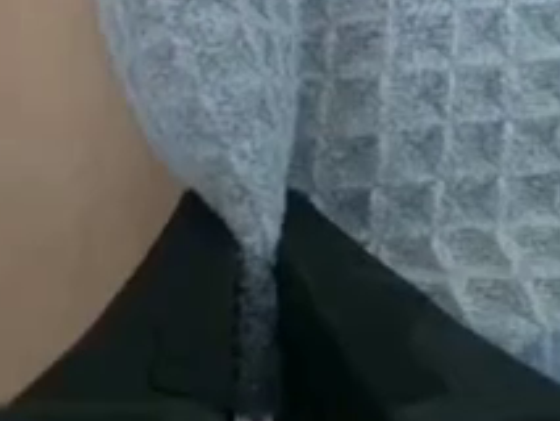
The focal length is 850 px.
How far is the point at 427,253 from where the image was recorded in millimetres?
121

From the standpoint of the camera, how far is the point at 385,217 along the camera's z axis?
0.397 ft

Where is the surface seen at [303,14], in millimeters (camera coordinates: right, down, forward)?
(3, -28, 119)

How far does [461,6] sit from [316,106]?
0.02 metres

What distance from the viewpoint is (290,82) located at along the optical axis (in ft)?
0.38

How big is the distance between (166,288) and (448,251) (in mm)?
53

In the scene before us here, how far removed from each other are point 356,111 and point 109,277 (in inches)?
1.61

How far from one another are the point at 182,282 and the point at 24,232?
4.3 centimetres

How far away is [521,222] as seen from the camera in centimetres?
12.3

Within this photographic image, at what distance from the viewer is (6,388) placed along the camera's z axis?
11.6 cm

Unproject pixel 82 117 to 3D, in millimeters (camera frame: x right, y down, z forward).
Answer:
(-27, -13, 115)

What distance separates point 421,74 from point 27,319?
0.06 metres

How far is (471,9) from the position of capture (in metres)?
0.12

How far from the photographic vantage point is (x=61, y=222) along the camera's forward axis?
4.56 inches

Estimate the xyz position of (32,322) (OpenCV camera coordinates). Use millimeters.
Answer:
(-34, 15, 116)

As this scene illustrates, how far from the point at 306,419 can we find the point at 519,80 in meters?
0.06

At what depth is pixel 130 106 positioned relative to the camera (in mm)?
115

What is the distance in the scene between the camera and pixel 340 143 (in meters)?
0.12
